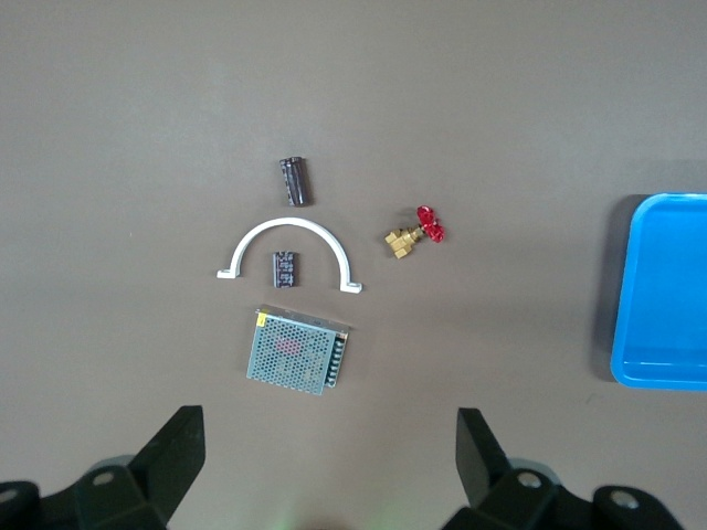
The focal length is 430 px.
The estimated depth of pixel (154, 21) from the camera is 552 millimeters.
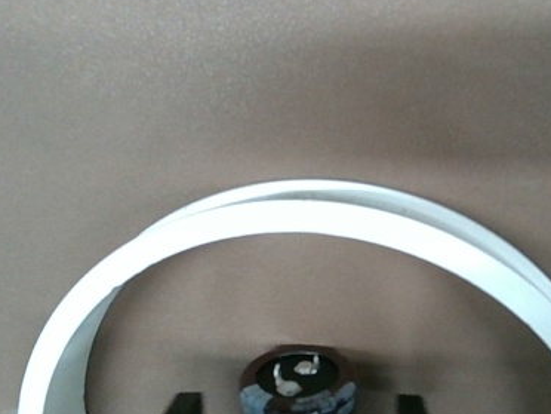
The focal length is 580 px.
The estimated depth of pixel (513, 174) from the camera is 132 millimeters.
